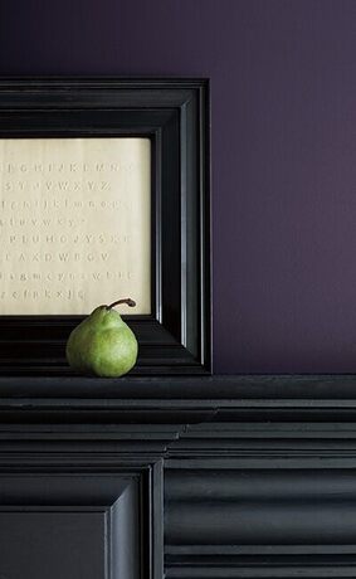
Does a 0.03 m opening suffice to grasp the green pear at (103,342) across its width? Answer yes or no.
no
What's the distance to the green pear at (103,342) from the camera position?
around 1.3 m
